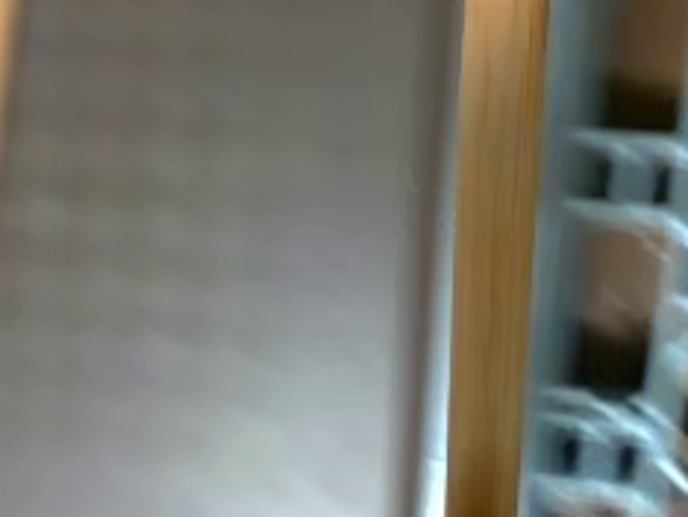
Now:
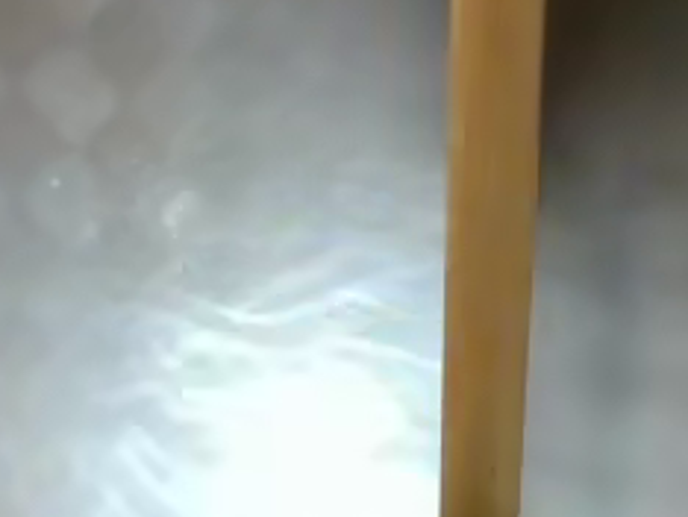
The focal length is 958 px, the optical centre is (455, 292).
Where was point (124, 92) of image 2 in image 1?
[9, 133]
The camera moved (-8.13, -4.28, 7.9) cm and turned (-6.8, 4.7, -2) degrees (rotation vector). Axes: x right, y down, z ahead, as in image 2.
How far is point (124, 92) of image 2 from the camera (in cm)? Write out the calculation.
Same point in image 1: (9, 133)
Lens distortion: small
Corrected for the turn = (9, 133) rotated by (6.8, -4.7, 2) degrees = (-97, -15)
Parallax in x = -97 - 124 = -221 px
Pixels from centre = -97 - 455 = -552 px
Depth = (focal length × move right - pixels from centre × move ahead) / parallax = (958 × (-8.13) - (-552) × 7.9) / (-221) = (-7788.54 - (-4360.8)) / (-221) = -3427.74 / (-221) = 15.5 cm
